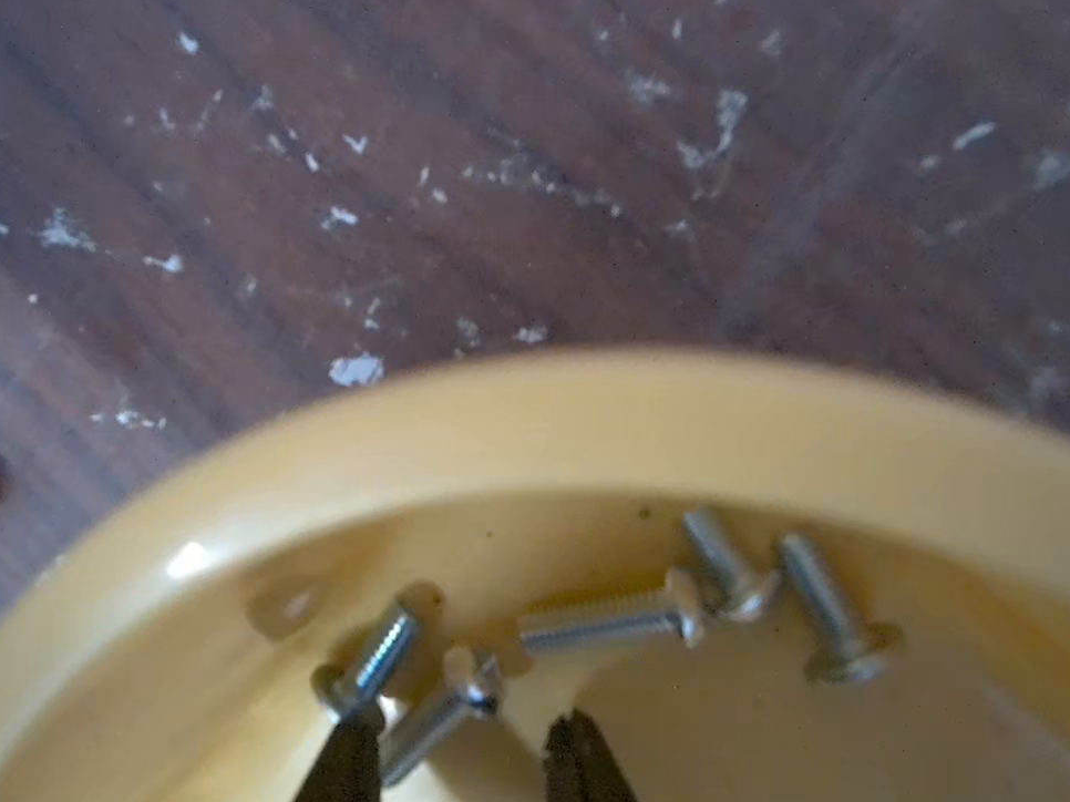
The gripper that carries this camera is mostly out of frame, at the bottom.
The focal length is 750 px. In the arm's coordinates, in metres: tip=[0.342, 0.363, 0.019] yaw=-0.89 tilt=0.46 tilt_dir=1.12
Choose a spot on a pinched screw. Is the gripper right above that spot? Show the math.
Pinched screw: at (668, 612)
Spot straight below the gripper: (465, 742)
Gap right in the picture: about 0.026 m
Gap up in the picture: about 0.020 m
Picture right, in the arm's axes = (cos(yaw), sin(yaw)) = (cos(-0.89), sin(-0.89)) = (0.629, -0.777)
Picture up, in the arm's axes = (-sin(yaw), cos(yaw)) = (0.777, 0.629)
Move = gap right * picture right + gap up * picture up = 0.026 * (0.629, -0.777) + 0.020 * (0.777, 0.629) = (0.032, -0.008) m
New position = tip + move = (0.342, 0.363) + (0.032, -0.008) = (0.374, 0.355) m
Length of the move = sqrt(0.032^2 + (-0.008)^2) = 0.033 m
Lined up (within 0.02 m)? 0.033 >= 0.02, so no
